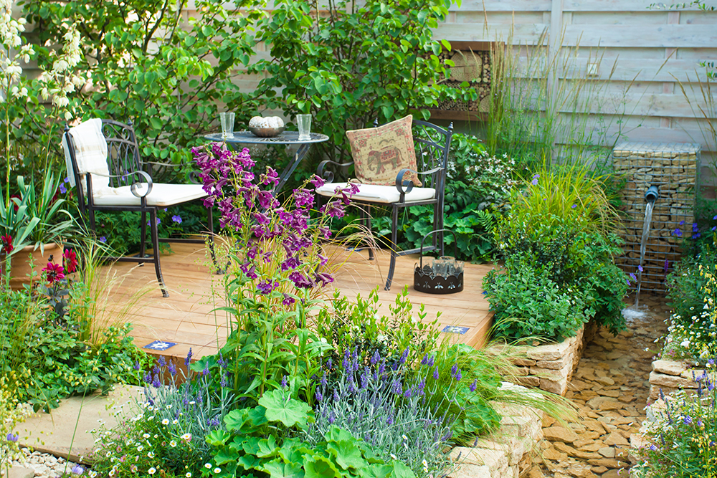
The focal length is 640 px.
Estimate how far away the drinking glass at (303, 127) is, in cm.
414.8
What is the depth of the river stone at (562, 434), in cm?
282.8
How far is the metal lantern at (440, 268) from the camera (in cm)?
375.0
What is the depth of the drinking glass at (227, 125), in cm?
414.8
